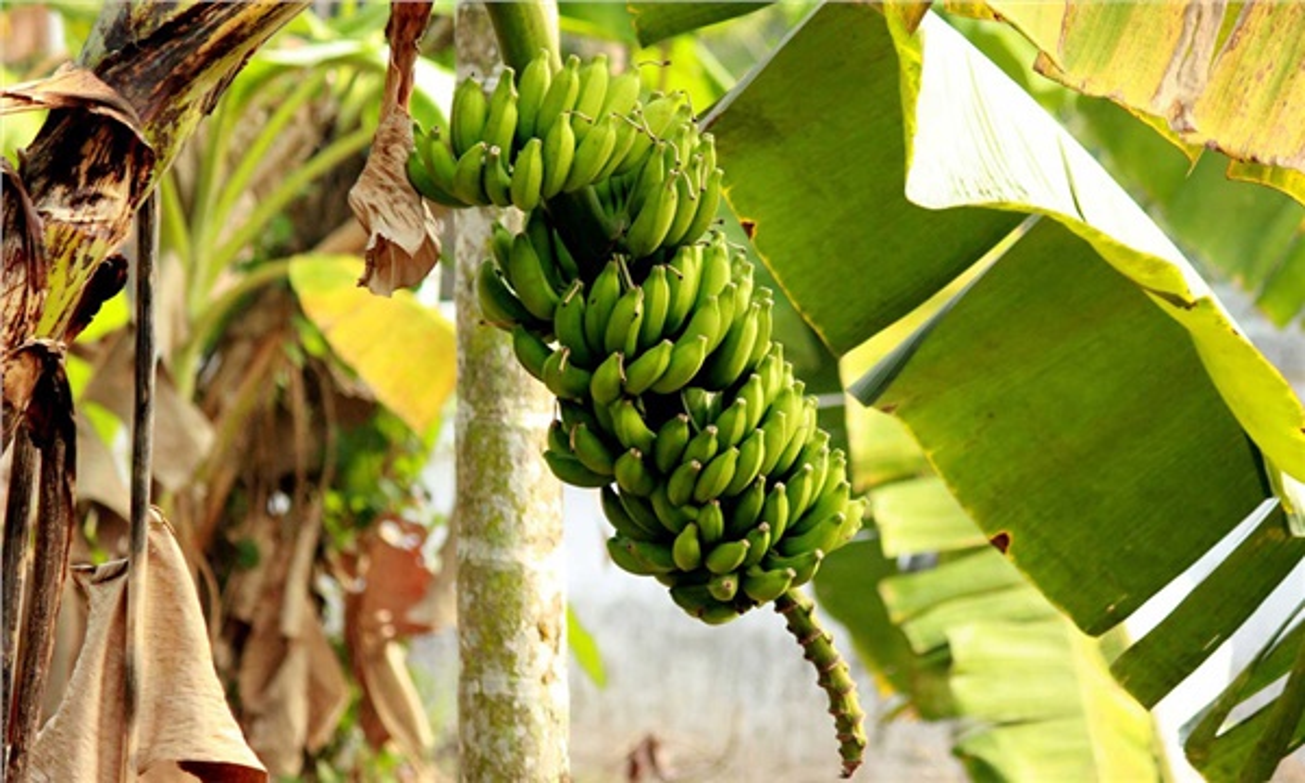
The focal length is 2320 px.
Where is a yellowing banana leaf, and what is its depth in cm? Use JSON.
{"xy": [379, 338], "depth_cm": 463.2}
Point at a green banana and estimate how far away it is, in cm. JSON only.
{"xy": [601, 303], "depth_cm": 261.5}
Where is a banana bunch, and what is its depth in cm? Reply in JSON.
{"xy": [577, 153], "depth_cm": 261.4}
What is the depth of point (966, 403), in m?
3.285
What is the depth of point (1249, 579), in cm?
331.1
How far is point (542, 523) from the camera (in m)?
3.163
